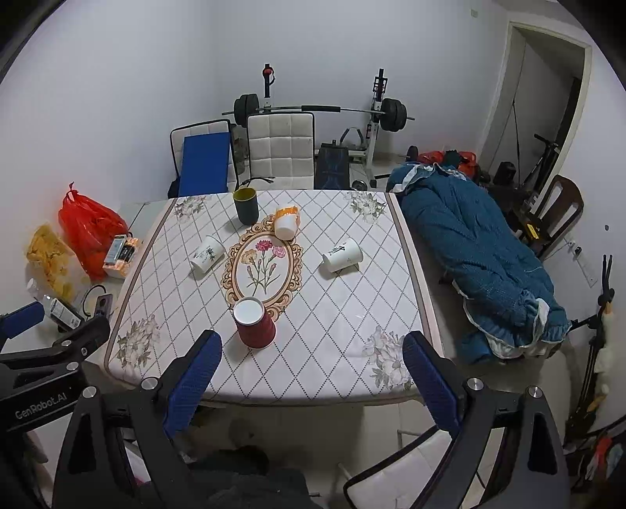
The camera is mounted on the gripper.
Operator: I'm curious how wide the red cup at 254,324 is.
Robot: 0.072 meters
Operator: Taking depth into account, what's the distance between the red cup at 254,324 and the dark green cup at 246,206?
Robot: 0.390 meters
Operator: How about the orange-and-white cup at 286,222, does it exceed 0.15 meters across? (yes/no)
Robot: no
Operator: closer one? the red cup at 254,324 / the dark green cup at 246,206
Robot: the red cup
